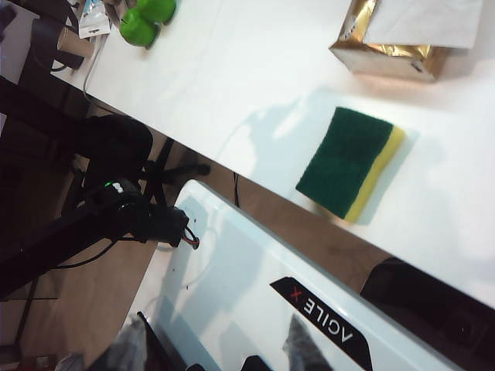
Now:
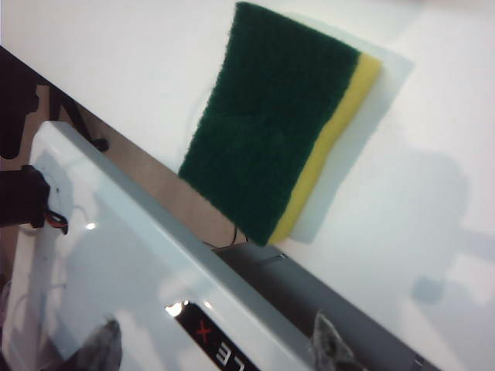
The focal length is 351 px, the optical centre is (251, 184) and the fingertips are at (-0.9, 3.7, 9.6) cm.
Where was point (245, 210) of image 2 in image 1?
[333, 201]
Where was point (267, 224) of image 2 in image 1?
[345, 206]
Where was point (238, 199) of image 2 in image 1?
[330, 196]
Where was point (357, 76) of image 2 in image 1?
[392, 134]
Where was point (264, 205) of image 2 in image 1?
[344, 197]
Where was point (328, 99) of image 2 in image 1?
[379, 144]
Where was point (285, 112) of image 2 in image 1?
[357, 153]
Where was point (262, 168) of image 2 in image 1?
[344, 179]
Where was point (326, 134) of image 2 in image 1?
[377, 162]
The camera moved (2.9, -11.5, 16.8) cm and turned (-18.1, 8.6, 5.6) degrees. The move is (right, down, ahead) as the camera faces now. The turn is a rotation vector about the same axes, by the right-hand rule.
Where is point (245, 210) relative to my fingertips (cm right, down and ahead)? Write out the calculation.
Same point in image 1: (333, 201)
Lens distortion: small
Without the rotation = (333, 201) rotated by (18.1, -8.6, -5.6) degrees = (276, 83)
Shift in y = 83 - 210 = -127 px
Pixels from centre = 83 - 184 = -101 px
Depth = (focal length · move down - pixels from centre · move ahead) / shift = (351 · (-11.5) - (-101) · 16.8) / (-127) = (-4036.5 - (-1696.8)) / (-127) = -2339.7 / (-127) = 18.4 cm
Right of the camera = (x - centre x) · depth / focal length = (245 - 251) · 18.4 / 351 = -0.3 cm
Down from the camera = (y - centre y) · depth / focal length = (210 - 184) · 18.4 / 351 = 1.4 cm
From the fingertips = (right, down, depth) - fingertips = (-0.3, 1.4, 18.4) - (-0.9, 3.7, 9.6) = (0.6, -2.3, 8.8) cm
Would closing now pinch that exact spot? no
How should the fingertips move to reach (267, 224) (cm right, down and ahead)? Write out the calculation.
Same point in image 1: (345, 206)
Lens distortion: small
Without the rotation = (345, 206) rotated by (18.1, -8.6, -5.6) degrees = (288, 87)
Shift in y = 87 - 224 = -137 px
Pixels from centre = 87 - 184 = -97 px
Depth = (focal length · move down - pixels from centre · move ahead) / shift = (351 · (-11.5) - (-97) · 16.8) / (-137) = (-4036.5 - (-1629.6)) / (-137) = -2406.9 / (-137) = 17.6 cm
Right of the camera = (x - centre x) · depth / focal length = (267 - 251) · 17.6 / 351 = 0.8 cm
Down from the camera = (y - centre y) · depth / focal length = (224 - 184) · 17.6 / 351 = 2.0 cm
From the fingertips = (right, down, depth) - fingertips = (0.8, 2.0, 17.6) - (-0.9, 3.7, 9.6) = (1.7, -1.7, 8.0) cm
Would closing now pinch that exact spot? no
